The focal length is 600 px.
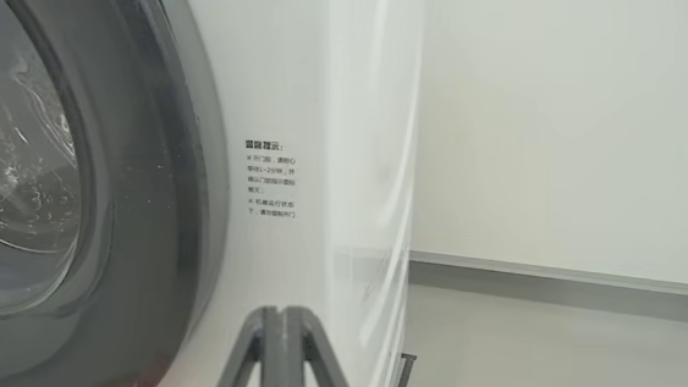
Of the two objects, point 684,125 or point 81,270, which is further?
point 684,125

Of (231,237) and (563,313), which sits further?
(563,313)

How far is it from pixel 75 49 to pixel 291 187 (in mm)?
131

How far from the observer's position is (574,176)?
38.07 inches

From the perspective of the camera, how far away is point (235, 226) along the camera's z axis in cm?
35.5

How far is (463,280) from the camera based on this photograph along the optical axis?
3.687 feet

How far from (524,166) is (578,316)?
0.871 feet

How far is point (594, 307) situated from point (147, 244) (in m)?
0.901

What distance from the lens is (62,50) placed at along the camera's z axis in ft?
0.945

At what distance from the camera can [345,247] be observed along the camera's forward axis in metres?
0.379

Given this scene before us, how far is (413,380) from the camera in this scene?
0.862 m

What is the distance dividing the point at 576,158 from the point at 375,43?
628 millimetres

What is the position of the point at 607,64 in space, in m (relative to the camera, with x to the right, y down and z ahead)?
(0.350, -0.171, 0.895)

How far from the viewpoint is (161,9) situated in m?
0.288

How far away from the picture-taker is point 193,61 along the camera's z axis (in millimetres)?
305

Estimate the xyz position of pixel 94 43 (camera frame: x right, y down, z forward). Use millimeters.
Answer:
(-120, -72, 283)

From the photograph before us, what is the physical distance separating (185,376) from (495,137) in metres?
0.681

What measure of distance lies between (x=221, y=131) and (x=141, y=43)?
68 mm

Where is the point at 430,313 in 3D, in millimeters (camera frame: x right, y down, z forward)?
(141, 203, 1031)

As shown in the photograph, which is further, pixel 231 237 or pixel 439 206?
pixel 439 206

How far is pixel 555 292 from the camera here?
1088mm
